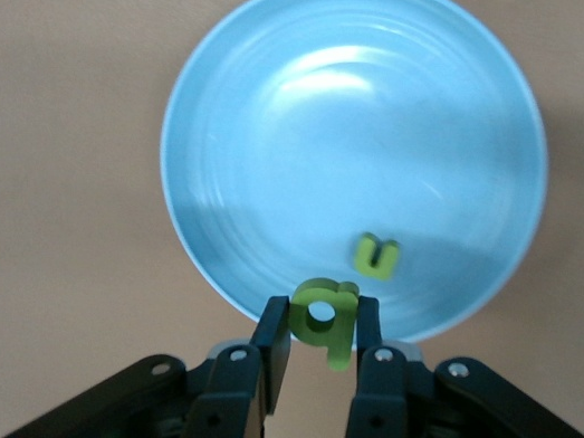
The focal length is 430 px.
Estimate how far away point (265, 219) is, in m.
0.256
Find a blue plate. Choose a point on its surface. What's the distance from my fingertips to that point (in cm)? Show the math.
Where the fingertips would meet: at (321, 338), depth ~ 16.4 cm
Blue plate: at (348, 107), depth ~ 23.6 cm
Forward = object depth - fingertip depth = 23.6 - 16.4 = 7.2 cm
Right of the fingertips ~ 1.1 cm
Down from the fingertips ~ -9.8 cm
Distance = sqrt(forward**2 + right**2 + down**2) = sqrt(7.2**2 + 1.1**2 + (-9.8)**2) = 12.2 cm
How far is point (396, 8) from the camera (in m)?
0.212
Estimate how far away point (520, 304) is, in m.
0.258
